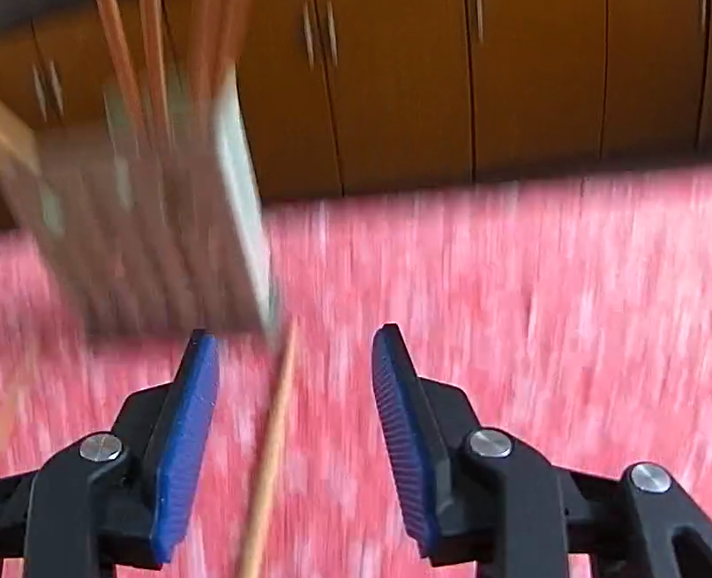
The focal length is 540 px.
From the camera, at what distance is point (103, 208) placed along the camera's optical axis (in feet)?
0.827

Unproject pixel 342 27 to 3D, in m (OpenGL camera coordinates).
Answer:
(-0.023, 0.631, -1.215)

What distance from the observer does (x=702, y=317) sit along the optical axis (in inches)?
11.57

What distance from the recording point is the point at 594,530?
7.3cm

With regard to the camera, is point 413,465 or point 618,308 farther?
point 618,308

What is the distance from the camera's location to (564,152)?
4.881ft

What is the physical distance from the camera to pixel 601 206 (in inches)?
15.57

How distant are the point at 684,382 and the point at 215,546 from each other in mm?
252

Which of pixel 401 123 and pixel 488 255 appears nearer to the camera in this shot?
pixel 488 255

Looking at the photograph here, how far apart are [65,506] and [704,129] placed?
74.60 inches

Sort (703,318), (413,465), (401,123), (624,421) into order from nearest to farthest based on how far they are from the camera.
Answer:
(413,465) < (624,421) < (703,318) < (401,123)

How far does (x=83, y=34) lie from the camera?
1150mm

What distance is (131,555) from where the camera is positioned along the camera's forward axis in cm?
6.7

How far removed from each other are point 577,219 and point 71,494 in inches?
15.32

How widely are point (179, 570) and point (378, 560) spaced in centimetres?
8.7

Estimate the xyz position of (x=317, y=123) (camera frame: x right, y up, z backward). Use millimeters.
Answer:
(-99, 434, -1385)

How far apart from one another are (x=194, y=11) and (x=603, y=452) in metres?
1.286

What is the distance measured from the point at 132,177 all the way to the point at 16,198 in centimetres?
7.2

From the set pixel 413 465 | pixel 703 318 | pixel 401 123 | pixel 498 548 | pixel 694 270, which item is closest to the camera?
pixel 498 548

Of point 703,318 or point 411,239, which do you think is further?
point 411,239

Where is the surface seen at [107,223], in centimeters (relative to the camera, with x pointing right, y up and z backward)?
(-12.8, 3.1, -25.9)

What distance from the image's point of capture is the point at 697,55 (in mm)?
1287

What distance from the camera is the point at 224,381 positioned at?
0.301 metres
